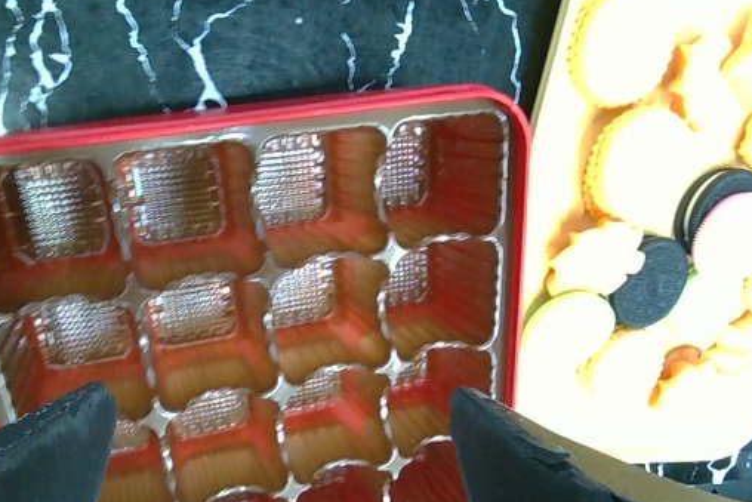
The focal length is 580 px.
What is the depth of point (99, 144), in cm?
15.3
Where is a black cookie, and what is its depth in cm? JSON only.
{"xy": [650, 293], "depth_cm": 28.2}
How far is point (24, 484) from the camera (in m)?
0.097
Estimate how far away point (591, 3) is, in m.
0.229
